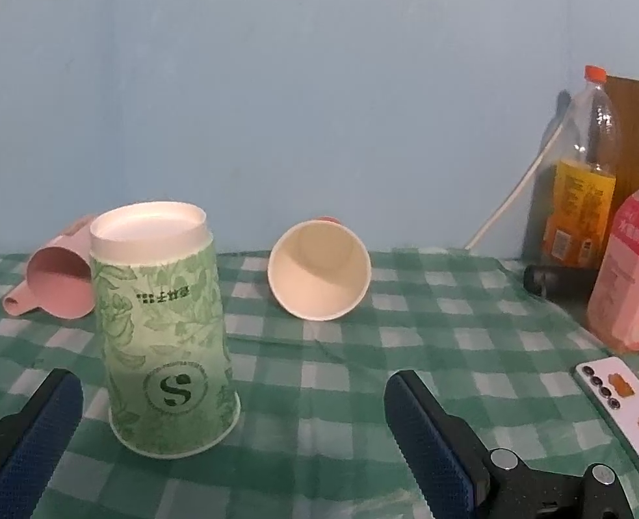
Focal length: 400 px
How far is it from the surface at (168, 421) over to the surface at (550, 262), in cm? Reply in plain English.
Close to 47.6 cm.
How far is it from the surface at (64, 472) over to the surface at (461, 435), in cm? Reply in plain English.
Close to 21.5 cm.
How far is it from the surface at (60, 490) over to the surface at (246, 384), in cm? Reply in plain English.
Close to 14.6 cm.
